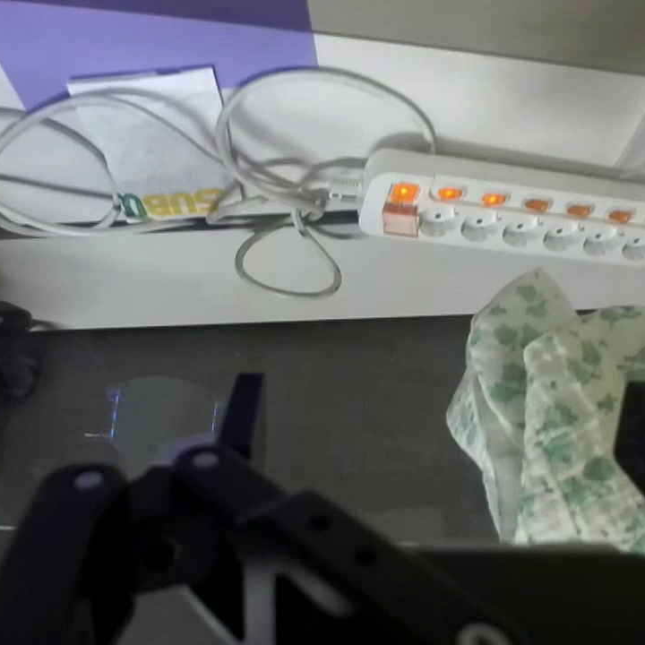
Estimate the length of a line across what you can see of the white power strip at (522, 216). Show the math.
Physical size ≈ 8.4 cm
Edge pixels: (518, 252), (529, 168)
Apparent size = √((529 - 518)² + (252 - 168)²) = 85 px
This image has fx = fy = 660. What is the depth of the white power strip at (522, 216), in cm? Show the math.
Distance from the camera = focal length · physical size / apparent size = 660 · 8.4 / 85 = 65.2 cm
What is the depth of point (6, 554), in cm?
9.1
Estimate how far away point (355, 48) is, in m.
0.532
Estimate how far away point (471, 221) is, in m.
0.628
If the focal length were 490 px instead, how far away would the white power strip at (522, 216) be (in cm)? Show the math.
Distance from the camera = focal length · physical size / apparent size = 490 · 8.4 / 85 = 48.4 cm
